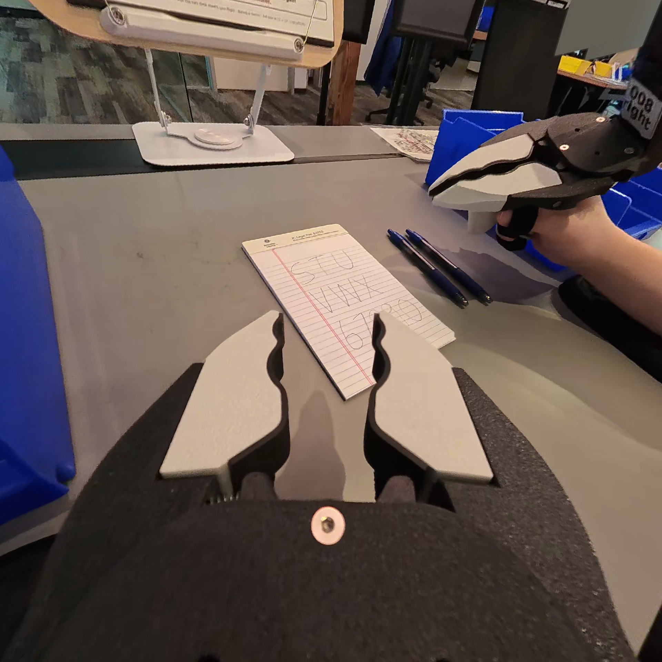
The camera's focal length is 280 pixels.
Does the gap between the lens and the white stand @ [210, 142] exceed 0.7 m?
No
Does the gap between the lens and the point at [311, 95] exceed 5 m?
No
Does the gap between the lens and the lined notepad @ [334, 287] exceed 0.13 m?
Yes
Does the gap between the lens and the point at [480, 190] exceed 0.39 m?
No
